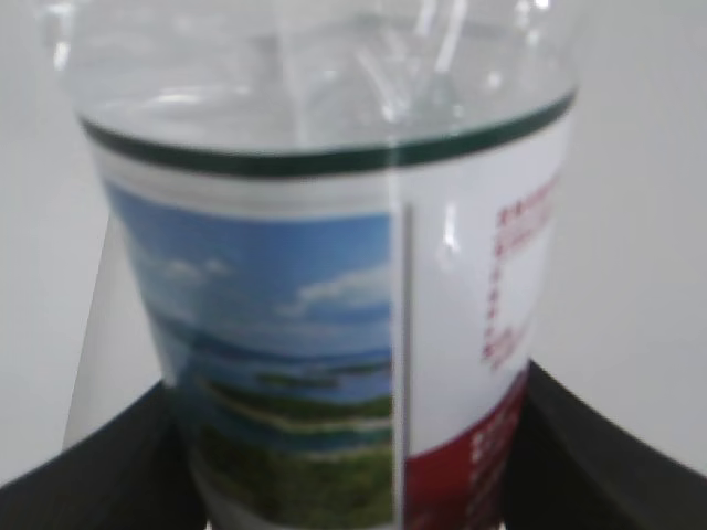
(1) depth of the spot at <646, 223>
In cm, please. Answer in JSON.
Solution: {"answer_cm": 25.7}
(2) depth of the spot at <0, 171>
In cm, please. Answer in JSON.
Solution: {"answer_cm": 26.1}
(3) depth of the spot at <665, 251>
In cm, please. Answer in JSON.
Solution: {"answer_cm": 25.3}
